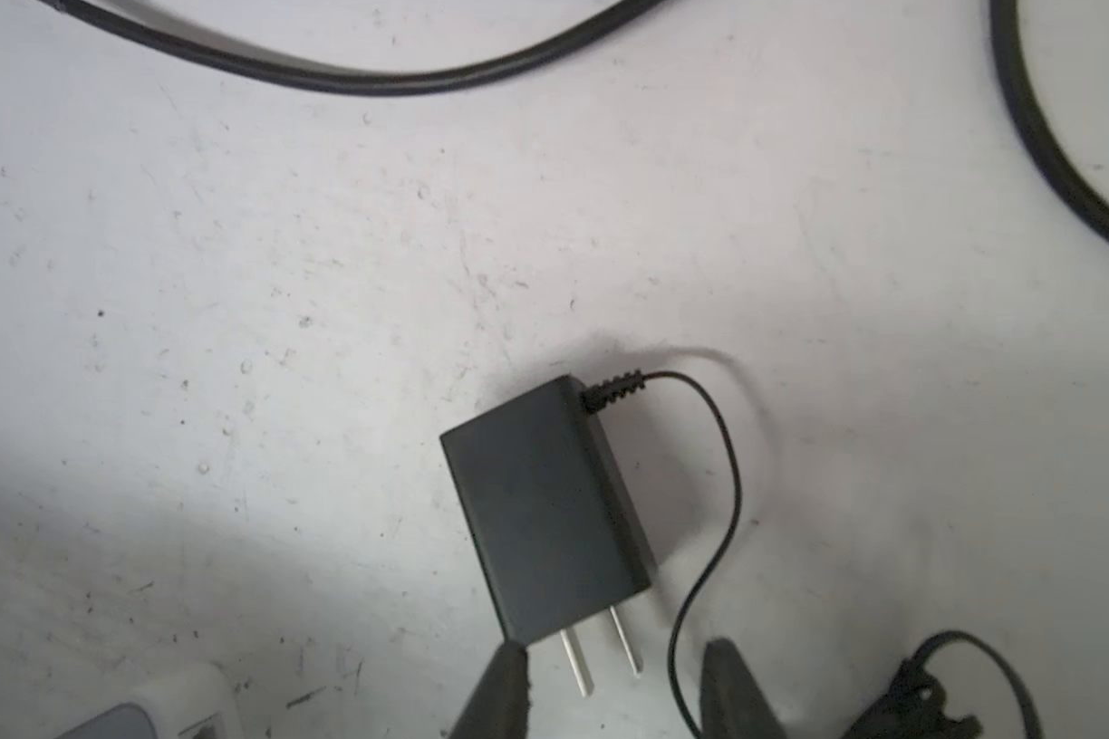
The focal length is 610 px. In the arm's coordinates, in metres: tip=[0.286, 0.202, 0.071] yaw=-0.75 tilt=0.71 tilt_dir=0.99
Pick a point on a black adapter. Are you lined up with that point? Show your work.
Black adapter: pixel (561, 543)
Spot straight below the gripper: (644, 596)
Gap right in the image ≈ -0.016 m
Gap up in the image ≈ 0.014 m
Image right, in the arm's axes = (cos(yaw), sin(yaw)) = (cos(-0.75), sin(-0.75)) = (0.732, -0.682)
Image up, in the arm's axes = (-sin(yaw), cos(yaw)) = (0.682, 0.732)
Move = gap right * image right + gap up * image up = -0.016 * (0.732, -0.682) + 0.014 * (0.682, 0.732) = (-0.002, 0.021) m
New position = tip + move = (0.286, 0.202) + (-0.002, 0.021) = (0.284, 0.223) m
Length of the move = sqrt((-0.002)^2 + 0.021^2) = 0.021 m
Lined up (within 0.02 m)? 0.021 >= 0.02, so no
